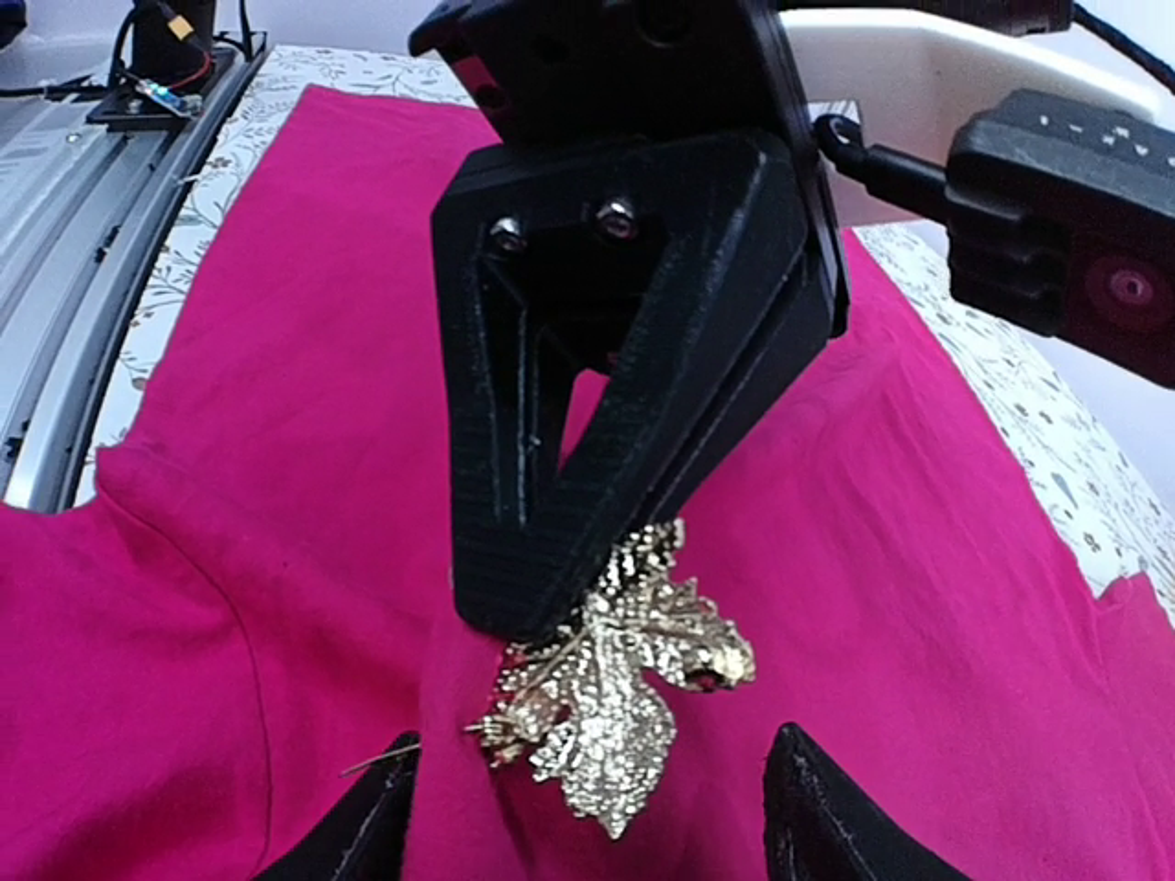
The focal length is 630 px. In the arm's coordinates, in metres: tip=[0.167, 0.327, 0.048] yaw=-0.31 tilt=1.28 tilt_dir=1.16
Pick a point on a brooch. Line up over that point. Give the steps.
Brooch: pixel (623, 705)
Where the gripper would land: (599, 757)
Gap right in the picture: about -0.006 m (measured parallel to the ground, though from here the point appears right of the landing spot)
Gap up in the picture: about -0.002 m
Picture right, in the arm's axes = (cos(yaw), sin(yaw)) = (cos(-0.31), sin(-0.31)) = (0.952, -0.305)
Picture up, in the arm's axes = (-sin(yaw), cos(yaw)) = (0.305, 0.952)
Move = gap right * picture right + gap up * picture up = -0.006 * (0.952, -0.305) + (-0.002) * (0.305, 0.952) = (-0.006, 0.000) m
Goal = tip + move = (0.167, 0.327) + (-0.006, 0.000) = (0.161, 0.327) m
Distance to move = sqrt((-0.006)^2 + 0.000^2) = 0.006 m
Lined up already (within 0.02 m)? 0.006 < 0.02, so yes
